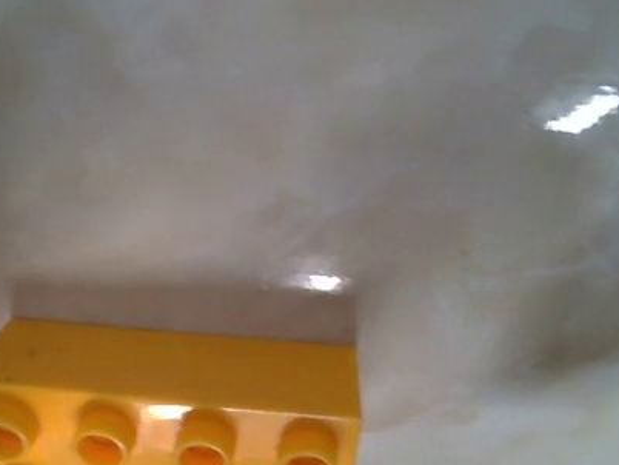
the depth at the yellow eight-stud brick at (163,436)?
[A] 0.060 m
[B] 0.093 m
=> B
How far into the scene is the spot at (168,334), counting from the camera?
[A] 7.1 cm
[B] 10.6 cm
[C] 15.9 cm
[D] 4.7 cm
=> B
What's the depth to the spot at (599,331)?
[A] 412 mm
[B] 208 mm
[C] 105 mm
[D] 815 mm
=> C
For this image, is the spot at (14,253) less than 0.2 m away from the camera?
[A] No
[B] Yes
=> B
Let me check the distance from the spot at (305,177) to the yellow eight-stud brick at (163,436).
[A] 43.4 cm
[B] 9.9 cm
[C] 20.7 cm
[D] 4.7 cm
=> D
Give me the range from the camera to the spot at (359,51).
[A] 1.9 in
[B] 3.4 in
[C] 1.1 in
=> B
